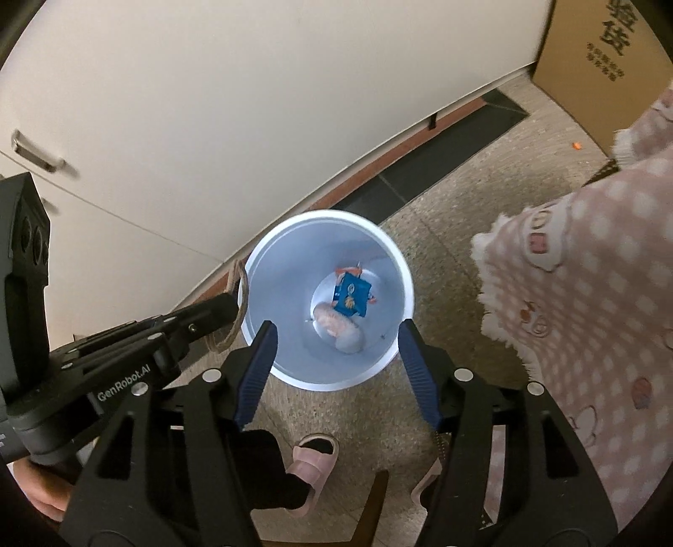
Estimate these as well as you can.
**What's the front-to-back distance from the spot at pixel <406, 273> to the spot at pixel <321, 426>, relative to the camera? (Unit: m)**
Approximately 0.215 meters

**Find the distance between the spot at pixel <415, 144> and the camera. (Unit: m)**
Approximately 0.649 meters

**Where along the depth axis is the spot at pixel <181, 239>, counting from the camera? (Unit: m)**
Approximately 0.443 meters

**From where this photo was taken, how far away is the spot at pixel <441, 82>? (Unit: m)**
Approximately 0.481 meters

**Could you estimate how far the spot at pixel <423, 224> is from the camera? (Unit: m)**
Approximately 0.596 meters

